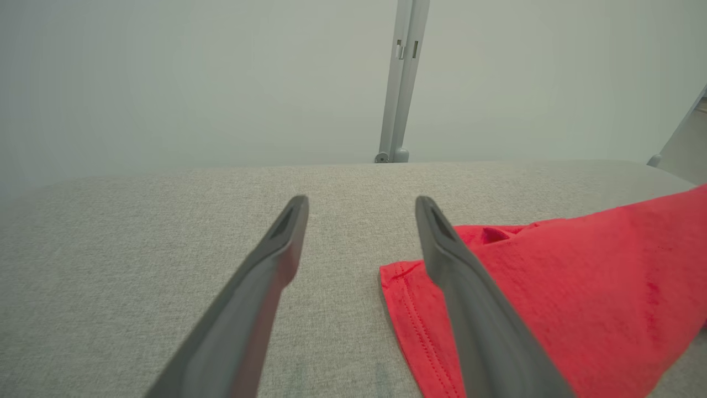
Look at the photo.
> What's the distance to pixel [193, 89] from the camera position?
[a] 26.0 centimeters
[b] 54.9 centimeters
[b] 54.9 centimeters
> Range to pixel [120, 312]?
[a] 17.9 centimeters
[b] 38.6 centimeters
[a] 17.9 centimeters
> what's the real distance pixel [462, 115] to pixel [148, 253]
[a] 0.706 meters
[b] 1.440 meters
[a] 0.706 meters
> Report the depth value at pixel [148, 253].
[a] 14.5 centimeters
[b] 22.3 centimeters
[b] 22.3 centimeters
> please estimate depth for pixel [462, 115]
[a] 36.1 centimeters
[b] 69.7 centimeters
[b] 69.7 centimeters
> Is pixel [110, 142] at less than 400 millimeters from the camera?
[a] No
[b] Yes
[a] No
